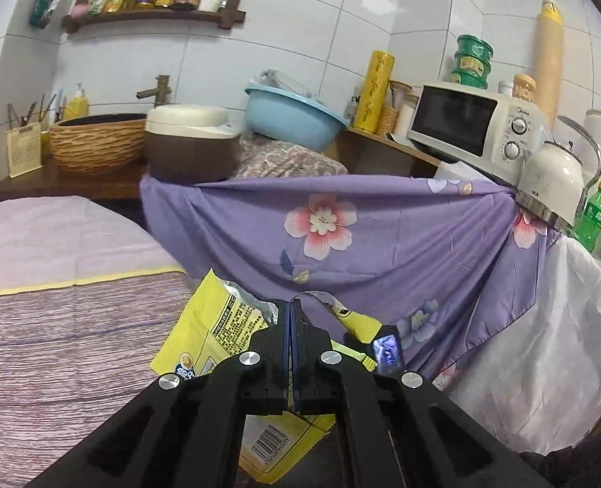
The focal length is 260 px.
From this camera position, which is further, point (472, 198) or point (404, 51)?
point (404, 51)

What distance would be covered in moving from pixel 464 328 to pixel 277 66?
43.00 inches

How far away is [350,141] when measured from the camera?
1056 mm

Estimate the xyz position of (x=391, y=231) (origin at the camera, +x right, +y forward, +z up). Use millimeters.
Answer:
(204, 555, 28)

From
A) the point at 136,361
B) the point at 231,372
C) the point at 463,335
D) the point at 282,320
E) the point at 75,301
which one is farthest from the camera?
the point at 463,335

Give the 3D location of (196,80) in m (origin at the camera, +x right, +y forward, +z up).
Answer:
(-0.394, 0.787, 0.630)

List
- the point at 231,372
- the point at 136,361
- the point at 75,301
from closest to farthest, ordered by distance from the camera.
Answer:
the point at 231,372 < the point at 136,361 < the point at 75,301

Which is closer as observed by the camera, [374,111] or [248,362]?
[248,362]

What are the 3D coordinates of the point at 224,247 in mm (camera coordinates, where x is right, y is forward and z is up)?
(-182, 603, -8)

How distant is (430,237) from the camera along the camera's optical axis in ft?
1.717

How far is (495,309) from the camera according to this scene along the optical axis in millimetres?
399

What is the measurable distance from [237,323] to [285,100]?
25.99 inches

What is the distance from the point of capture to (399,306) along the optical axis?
22.72 inches

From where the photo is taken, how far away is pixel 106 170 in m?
0.511

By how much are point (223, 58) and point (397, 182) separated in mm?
818

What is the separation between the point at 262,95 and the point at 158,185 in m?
0.388

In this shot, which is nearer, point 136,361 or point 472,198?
point 136,361

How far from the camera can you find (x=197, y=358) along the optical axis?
12.7 centimetres

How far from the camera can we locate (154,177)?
54.2cm

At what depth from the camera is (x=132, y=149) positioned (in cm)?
54.1

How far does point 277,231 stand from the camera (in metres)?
0.602

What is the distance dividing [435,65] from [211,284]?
1107mm

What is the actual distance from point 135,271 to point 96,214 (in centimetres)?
19.4
